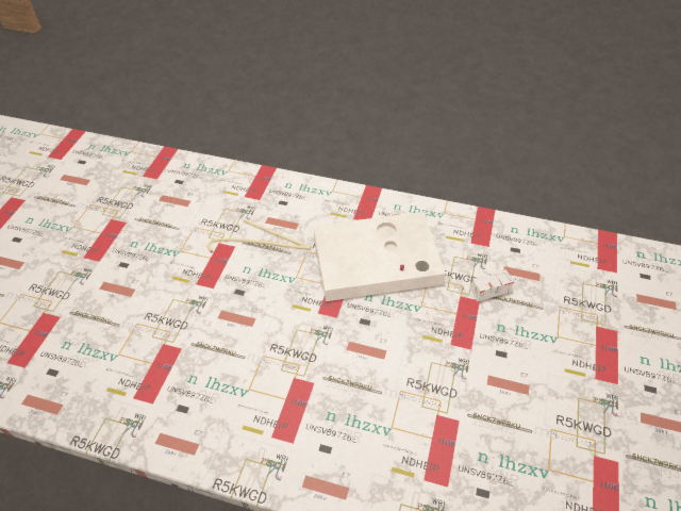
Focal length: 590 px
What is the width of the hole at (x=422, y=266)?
about 1.0 in
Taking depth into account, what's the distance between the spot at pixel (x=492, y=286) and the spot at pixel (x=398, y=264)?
about 6.5 in
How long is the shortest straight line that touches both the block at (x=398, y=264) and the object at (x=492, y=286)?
about 1.8 in
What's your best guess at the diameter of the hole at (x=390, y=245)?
about 0.9 in
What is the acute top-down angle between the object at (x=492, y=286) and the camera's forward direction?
about 72 degrees
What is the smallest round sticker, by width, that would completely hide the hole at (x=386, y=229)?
about 1.5 in
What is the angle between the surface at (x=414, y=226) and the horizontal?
about 0 degrees
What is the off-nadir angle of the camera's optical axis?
about 40 degrees
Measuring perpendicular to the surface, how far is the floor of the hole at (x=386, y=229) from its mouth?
about 0.4 in
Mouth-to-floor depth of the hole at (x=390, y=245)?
about 0.4 in
